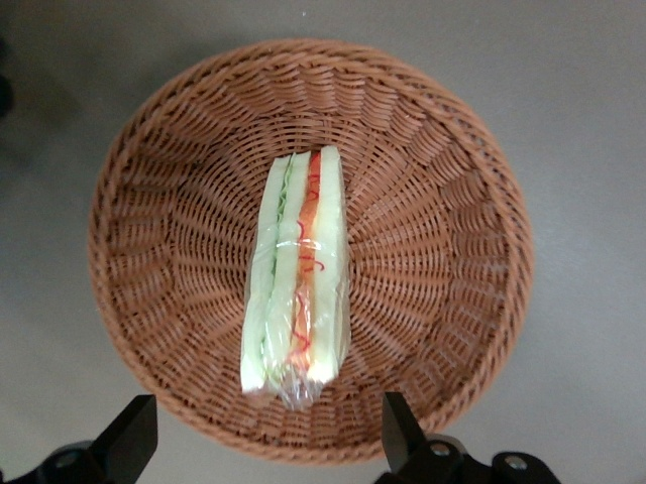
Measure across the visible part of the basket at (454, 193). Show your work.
True size ≈ 29.0 cm
Edge pixels: (111, 338), (506, 164)
Apparent size = √((506 - 111)² + (338 - 164)²) = 432 px
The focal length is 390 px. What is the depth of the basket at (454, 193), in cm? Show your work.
Depth = focal length · true size / apparent size = 390 · 29.0 / 432 = 26.2 cm
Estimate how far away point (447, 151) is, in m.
0.243
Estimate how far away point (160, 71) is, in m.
0.284
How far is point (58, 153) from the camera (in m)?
0.306
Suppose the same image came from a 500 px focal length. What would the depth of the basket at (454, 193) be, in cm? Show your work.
Depth = focal length · true size / apparent size = 500 · 29.0 / 432 = 33.6 cm
